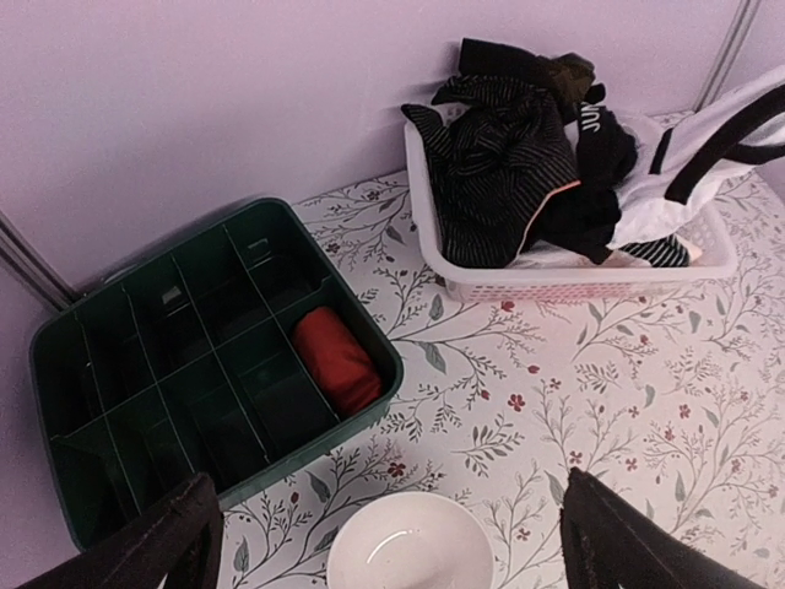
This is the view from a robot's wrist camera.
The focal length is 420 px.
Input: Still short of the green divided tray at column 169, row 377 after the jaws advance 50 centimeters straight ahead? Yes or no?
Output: no
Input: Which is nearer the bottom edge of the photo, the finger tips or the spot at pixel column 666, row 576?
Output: the spot at pixel column 666, row 576
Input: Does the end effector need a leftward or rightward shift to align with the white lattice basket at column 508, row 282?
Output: right
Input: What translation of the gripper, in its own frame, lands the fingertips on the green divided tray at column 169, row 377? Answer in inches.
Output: 7.3 inches to the left / 4.5 inches down / 7.4 inches forward
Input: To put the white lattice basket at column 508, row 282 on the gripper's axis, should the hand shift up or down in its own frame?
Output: down
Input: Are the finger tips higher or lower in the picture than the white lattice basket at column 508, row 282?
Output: lower
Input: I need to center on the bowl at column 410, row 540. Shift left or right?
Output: right
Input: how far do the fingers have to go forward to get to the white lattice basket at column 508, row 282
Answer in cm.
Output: approx. 23.0 centimeters
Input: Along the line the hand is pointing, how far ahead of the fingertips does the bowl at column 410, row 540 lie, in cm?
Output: approx. 11.5 centimeters
